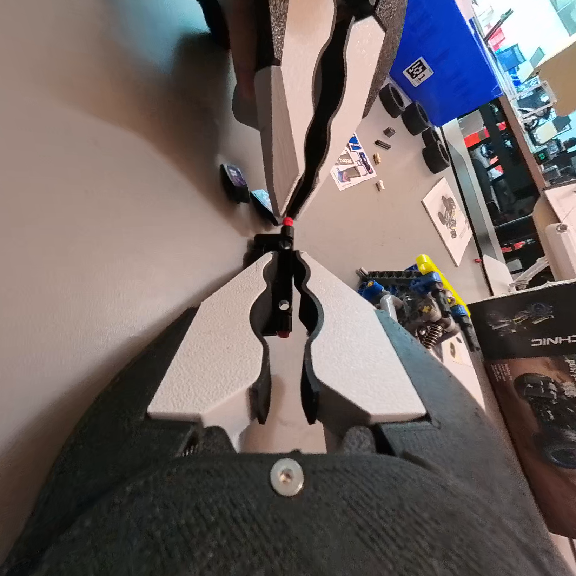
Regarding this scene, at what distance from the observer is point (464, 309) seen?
17.5cm

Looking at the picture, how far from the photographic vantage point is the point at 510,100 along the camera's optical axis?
154.5 centimetres

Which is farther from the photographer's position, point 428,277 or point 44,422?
point 428,277

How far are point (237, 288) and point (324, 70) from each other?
12.0 centimetres

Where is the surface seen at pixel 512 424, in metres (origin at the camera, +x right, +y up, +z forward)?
(0.257, -0.154, 0.330)

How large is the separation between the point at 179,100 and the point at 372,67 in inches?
4.16

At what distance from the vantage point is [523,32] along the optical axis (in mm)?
4431

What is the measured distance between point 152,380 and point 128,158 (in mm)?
108

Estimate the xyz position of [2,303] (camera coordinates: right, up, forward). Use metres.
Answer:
(-0.090, -0.004, 0.089)

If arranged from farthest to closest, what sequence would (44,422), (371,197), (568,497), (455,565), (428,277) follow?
(568,497)
(371,197)
(428,277)
(44,422)
(455,565)

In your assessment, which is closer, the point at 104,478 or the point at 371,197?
the point at 104,478

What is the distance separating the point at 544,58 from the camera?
4551mm

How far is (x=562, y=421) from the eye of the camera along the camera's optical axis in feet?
0.976

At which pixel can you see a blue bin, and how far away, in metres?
(442, 52), 0.394 metres

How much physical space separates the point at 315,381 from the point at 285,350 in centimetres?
8.7

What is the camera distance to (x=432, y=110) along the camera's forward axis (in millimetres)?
488

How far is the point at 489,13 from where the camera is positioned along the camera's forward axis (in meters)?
4.204

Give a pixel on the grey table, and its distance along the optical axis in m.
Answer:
[58,161], 0.109 m

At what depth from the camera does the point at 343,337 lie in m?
0.084
